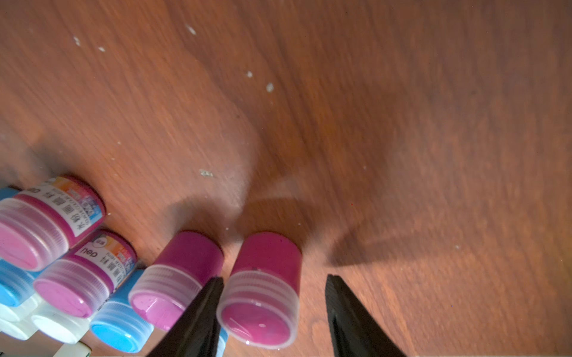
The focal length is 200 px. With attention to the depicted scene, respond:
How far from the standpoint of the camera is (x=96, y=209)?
0.357ft

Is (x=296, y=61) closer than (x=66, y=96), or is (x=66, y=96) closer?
(x=296, y=61)

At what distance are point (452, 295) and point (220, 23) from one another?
14.6 cm

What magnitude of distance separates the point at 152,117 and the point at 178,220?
0.051 metres

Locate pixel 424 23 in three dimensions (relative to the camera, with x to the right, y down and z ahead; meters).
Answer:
(0.039, -0.038, 0.054)

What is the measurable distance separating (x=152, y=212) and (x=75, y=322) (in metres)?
0.108

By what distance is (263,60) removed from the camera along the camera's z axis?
0.064m

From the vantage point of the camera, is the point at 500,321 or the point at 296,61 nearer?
the point at 296,61

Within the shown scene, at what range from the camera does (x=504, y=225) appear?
0.251ft

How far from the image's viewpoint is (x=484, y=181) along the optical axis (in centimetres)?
7.0

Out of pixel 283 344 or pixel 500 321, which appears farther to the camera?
pixel 500 321

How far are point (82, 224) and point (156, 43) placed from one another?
96 mm

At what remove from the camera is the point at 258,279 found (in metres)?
0.076

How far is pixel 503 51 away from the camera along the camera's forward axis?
0.054 meters

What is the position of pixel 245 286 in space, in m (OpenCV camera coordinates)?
(-0.012, 0.038, 0.074)

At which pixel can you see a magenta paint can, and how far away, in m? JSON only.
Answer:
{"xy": [266, 262], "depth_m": 0.082}

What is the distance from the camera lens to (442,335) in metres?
0.112

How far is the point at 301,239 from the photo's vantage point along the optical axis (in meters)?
0.097
